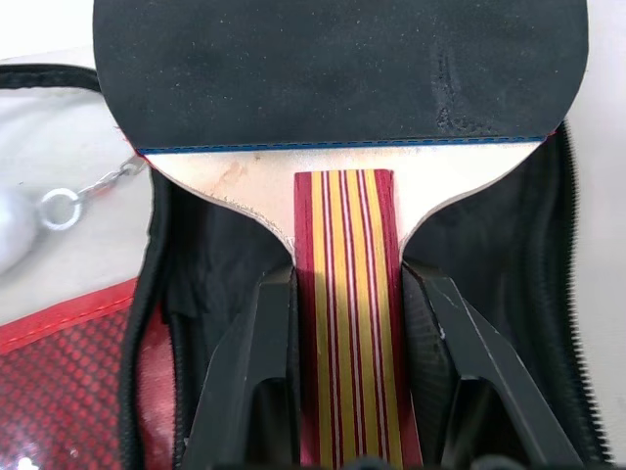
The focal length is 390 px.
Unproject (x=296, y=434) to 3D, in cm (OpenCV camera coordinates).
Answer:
(-0.2, 3.4, 6.6)

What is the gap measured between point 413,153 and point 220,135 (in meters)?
0.052

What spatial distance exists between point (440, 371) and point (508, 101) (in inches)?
3.16

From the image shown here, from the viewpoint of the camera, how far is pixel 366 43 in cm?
10.7

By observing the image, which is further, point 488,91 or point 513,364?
point 488,91

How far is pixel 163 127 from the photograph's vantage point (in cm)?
10.3

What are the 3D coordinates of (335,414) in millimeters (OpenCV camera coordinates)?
(5, 37, 78)

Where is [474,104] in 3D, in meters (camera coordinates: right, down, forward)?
(0.046, -0.036, 0.106)

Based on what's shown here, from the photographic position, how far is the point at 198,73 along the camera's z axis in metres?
0.105

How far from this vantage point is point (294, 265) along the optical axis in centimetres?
9.2

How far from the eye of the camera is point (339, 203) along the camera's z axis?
95 mm

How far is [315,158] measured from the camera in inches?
4.02

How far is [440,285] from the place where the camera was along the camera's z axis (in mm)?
76

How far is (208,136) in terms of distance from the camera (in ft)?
0.336

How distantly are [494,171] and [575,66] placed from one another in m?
0.041

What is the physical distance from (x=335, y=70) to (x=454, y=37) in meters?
0.036

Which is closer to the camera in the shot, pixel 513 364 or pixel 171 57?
pixel 513 364

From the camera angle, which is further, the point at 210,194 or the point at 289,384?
the point at 210,194

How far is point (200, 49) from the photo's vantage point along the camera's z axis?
106 mm

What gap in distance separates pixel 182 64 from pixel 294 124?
0.035 m

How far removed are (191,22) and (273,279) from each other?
7.7 centimetres
